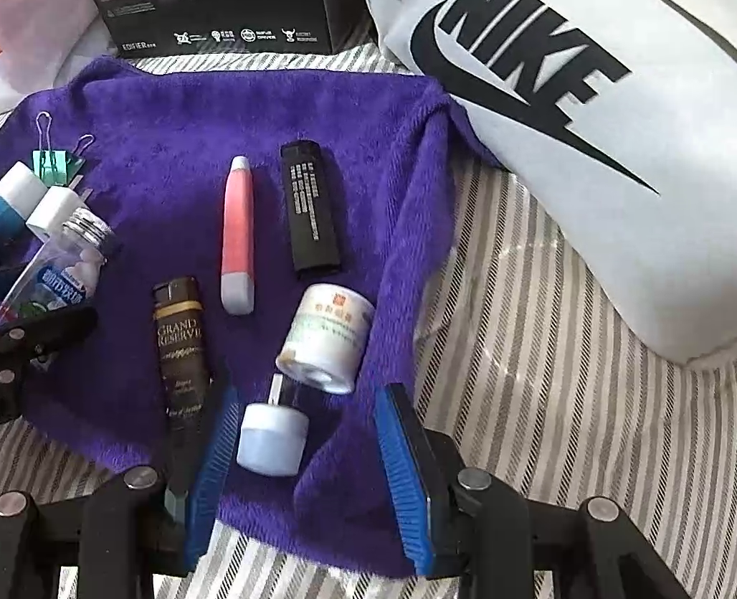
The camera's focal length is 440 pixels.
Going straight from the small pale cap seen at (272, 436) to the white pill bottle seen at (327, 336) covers 4 cm.
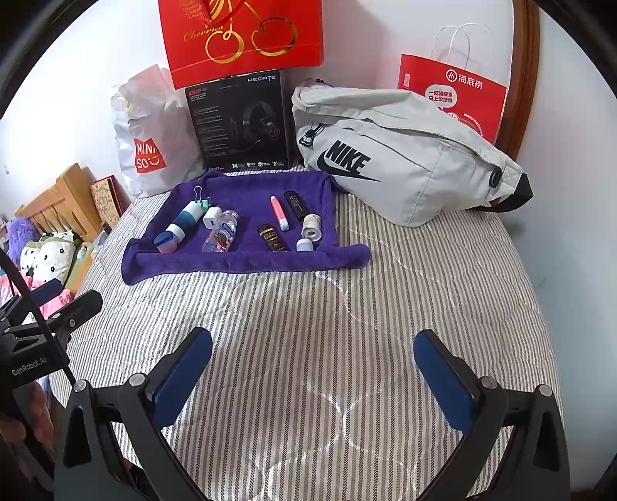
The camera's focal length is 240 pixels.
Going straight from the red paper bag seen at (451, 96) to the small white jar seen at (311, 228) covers 39 cm.
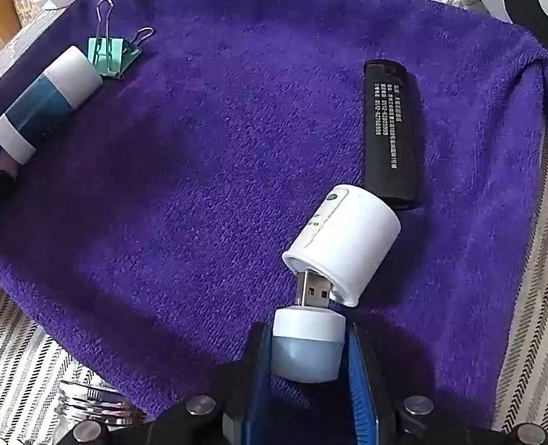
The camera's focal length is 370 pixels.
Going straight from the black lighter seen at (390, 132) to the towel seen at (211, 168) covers 8 cm.
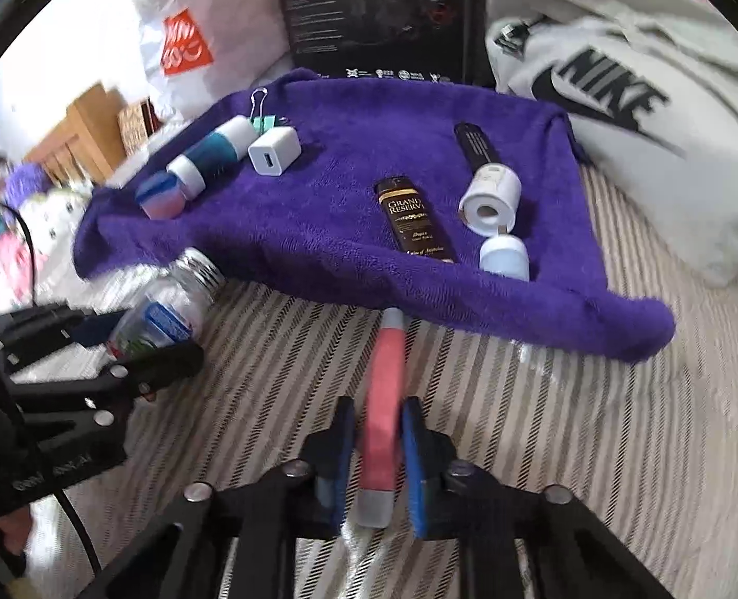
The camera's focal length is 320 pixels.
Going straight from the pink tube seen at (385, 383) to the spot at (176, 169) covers 21 cm.
